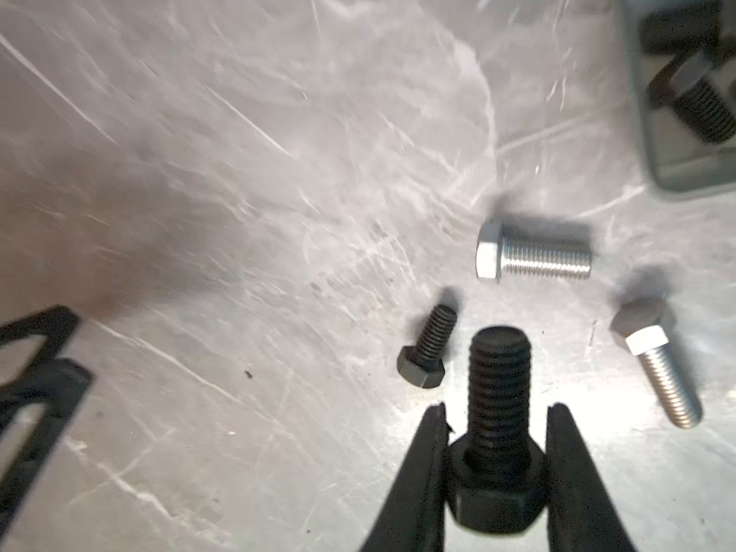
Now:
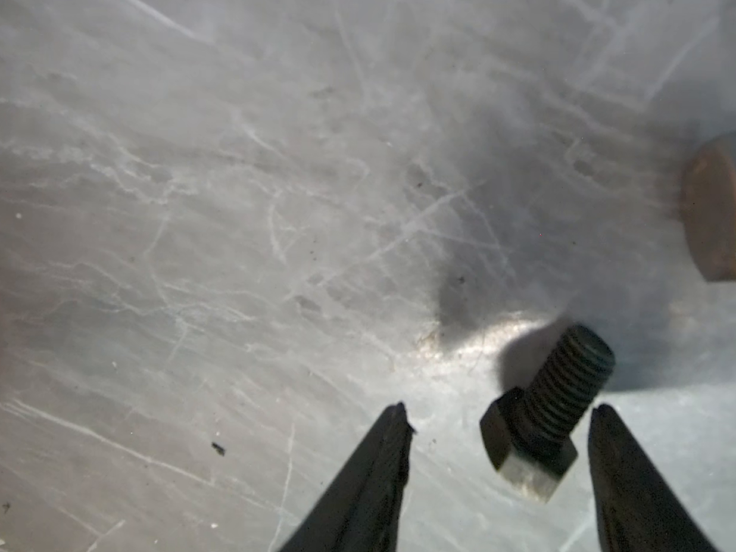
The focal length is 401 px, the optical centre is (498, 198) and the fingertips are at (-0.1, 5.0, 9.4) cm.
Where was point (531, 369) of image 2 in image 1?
[419, 331]
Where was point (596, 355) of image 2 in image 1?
[449, 316]
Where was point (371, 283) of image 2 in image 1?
[348, 278]
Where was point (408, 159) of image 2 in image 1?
[373, 219]
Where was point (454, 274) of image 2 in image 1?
[387, 277]
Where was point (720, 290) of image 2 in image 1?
[501, 292]
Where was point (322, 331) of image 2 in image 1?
[320, 303]
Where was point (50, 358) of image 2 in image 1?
[166, 309]
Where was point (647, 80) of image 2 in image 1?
[470, 197]
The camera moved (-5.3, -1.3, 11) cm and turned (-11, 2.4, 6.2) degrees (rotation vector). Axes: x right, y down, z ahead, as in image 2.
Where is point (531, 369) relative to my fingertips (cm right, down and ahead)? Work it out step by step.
Same point in image 1: (419, 331)
Lens distortion: small
Corrected for the turn = (419, 331) rotated by (11, -2.4, -6.2) degrees = (416, 259)
Disparity in x = 416 - 531 = -115 px
Pixels from centre = 416 - 498 = -82 px
Depth = (focal length * move right - pixels from centre * move ahead) / disparity = (401 * (-5.3) - (-82) * 11) / (-115) = (-2125.3 - (-902)) / (-115) = -1223.3 / (-115) = 10.6 cm
Right of the camera: about 0.9 cm
Down from the camera: about 4.3 cm
From the fingertips = (right, down, depth) - fingertips = (0.9, 4.3, 10.6) - (-0.1, 5.0, 9.4) = (1.0, -0.7, 1.2) cm
Between the fingers? maybe
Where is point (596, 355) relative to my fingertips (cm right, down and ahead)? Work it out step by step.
Same point in image 1: (449, 316)
Lens distortion: small
Corrected for the turn = (449, 316) rotated by (11, -2.4, -6.2) degrees = (443, 242)
Disparity in x = 443 - 596 = -153 px
Pixels from centre = 443 - 498 = -55 px
Depth = (focal length * move right - pixels from centre * move ahead) / disparity = (401 * (-5.3) - (-55) * 11) / (-153) = (-2125.3 - (-605)) / (-153) = -1520.3 / (-153) = 9.9 cm
Right of the camera: about 2.4 cm
Down from the camera: about 3.7 cm
From the fingertips = (right, down, depth) - fingertips = (2.4, 3.7, 9.9) - (-0.1, 5.0, 9.4) = (2.5, -1.3, 0.5) cm
Between the fingers? maybe
